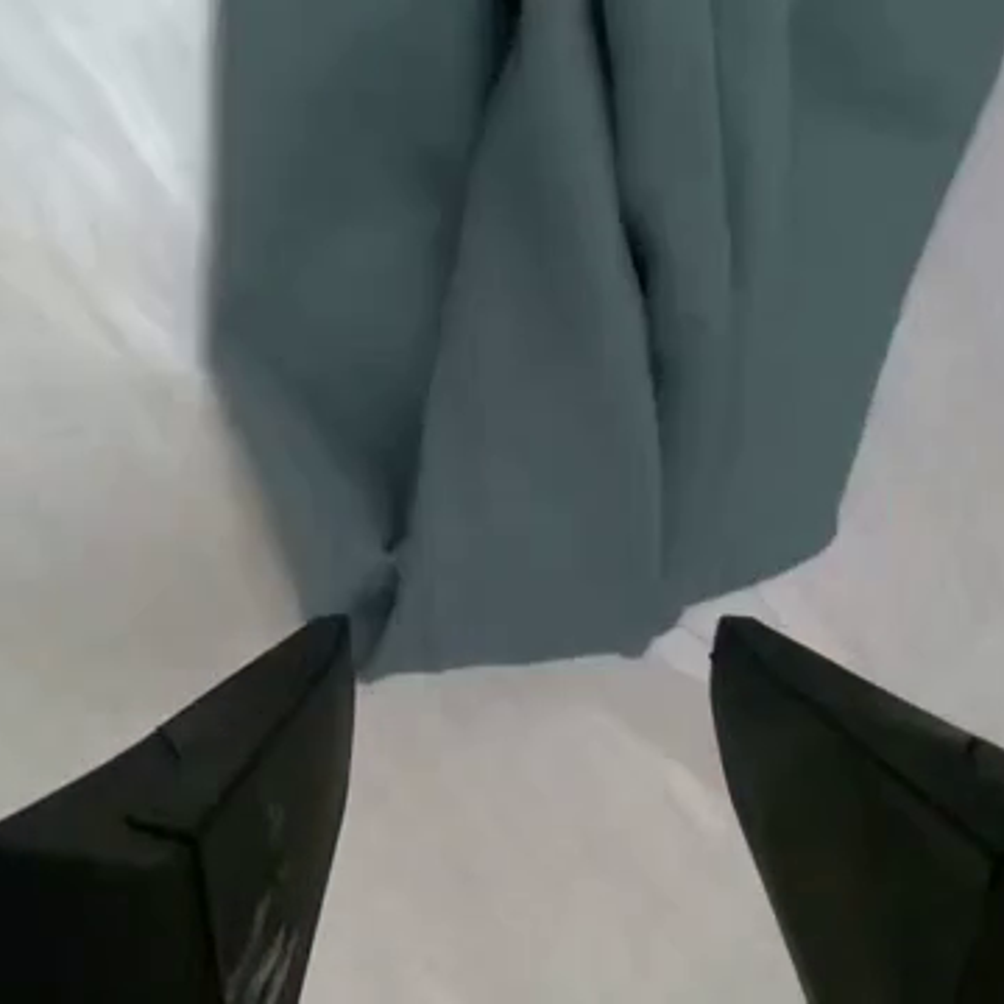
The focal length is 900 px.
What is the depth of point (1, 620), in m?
0.17
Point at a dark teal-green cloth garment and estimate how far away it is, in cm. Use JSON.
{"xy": [461, 185], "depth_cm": 16.8}
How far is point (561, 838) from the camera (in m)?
0.20
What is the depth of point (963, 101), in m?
0.19
